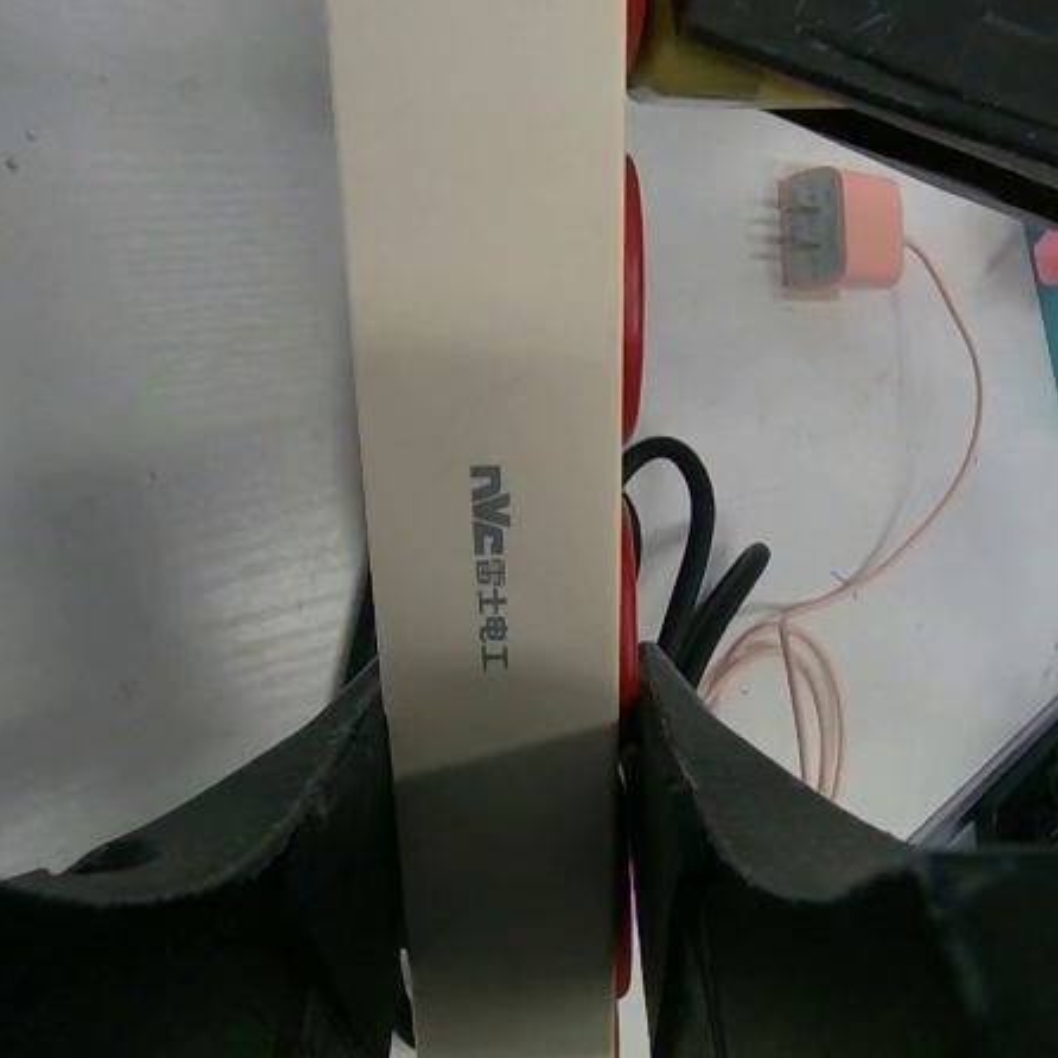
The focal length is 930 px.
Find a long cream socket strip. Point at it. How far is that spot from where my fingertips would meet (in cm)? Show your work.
Where the fingertips would meet: at (528, 651), depth: about 14.8 cm
Long cream socket strip: at (477, 29), depth: about 8.6 cm
Forward = object depth - fingertip depth = 8.6 - 14.8 = -6.2 cm
Right of the fingertips: about -0.1 cm
Down from the fingertips: about -6.8 cm
Distance = sqrt(forward^2 + right^2 + down^2) = sqrt((-6.2)^2 + (-0.1)^2 + (-6.8)^2) = 9.2 cm
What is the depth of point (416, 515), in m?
0.100
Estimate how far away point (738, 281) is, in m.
0.322
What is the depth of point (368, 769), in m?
0.098
